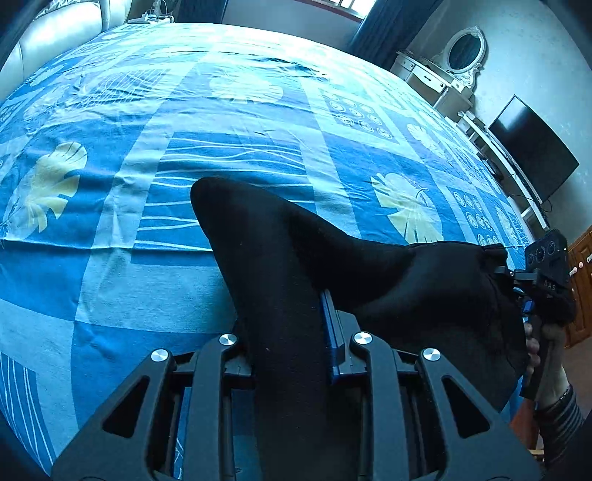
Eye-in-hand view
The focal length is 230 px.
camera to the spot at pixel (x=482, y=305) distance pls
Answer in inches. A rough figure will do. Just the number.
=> 6
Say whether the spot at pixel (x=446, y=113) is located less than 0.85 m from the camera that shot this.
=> No.
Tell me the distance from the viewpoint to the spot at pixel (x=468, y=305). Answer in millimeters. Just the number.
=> 142
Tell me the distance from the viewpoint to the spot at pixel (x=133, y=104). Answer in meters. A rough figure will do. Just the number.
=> 0.21
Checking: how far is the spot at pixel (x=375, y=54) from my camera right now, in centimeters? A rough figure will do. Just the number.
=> 199
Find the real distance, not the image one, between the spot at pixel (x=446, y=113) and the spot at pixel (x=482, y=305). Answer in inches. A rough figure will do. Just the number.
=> 94
